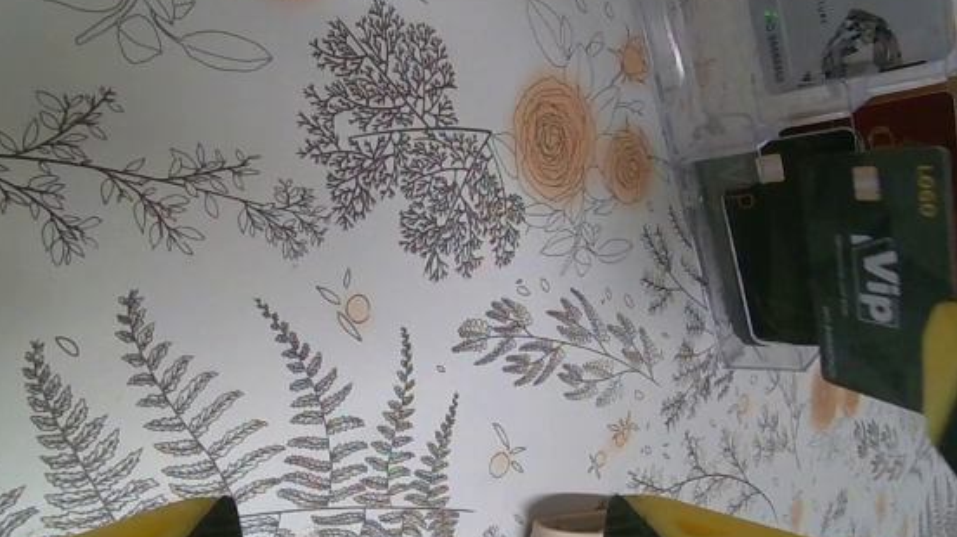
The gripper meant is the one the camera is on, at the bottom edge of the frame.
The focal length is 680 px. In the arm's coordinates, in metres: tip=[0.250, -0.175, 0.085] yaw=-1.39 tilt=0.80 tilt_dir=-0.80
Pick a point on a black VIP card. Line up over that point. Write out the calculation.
Black VIP card: at (879, 222)
Spot straight below the gripper: (209, 428)
Gap right in the picture ≈ 0.204 m
Gap up in the picture ≈ 0.044 m
Picture right, in the arm's axes = (cos(yaw), sin(yaw)) = (cos(-1.39), sin(-1.39)) = (0.180, -0.984)
Picture up, in the arm's axes = (-sin(yaw), cos(yaw)) = (0.984, 0.180)
Move = gap right * picture right + gap up * picture up = 0.204 * (0.180, -0.984) + 0.044 * (0.984, 0.180) = (0.080, -0.193) m
Goal = tip + move = (0.250, -0.175) + (0.080, -0.193) = (0.330, -0.368) m
Distance to move = sqrt(0.080^2 + (-0.193)^2) = 0.209 m
Lined up before the move (within 0.02 m)? 0.209 >= 0.02, so no
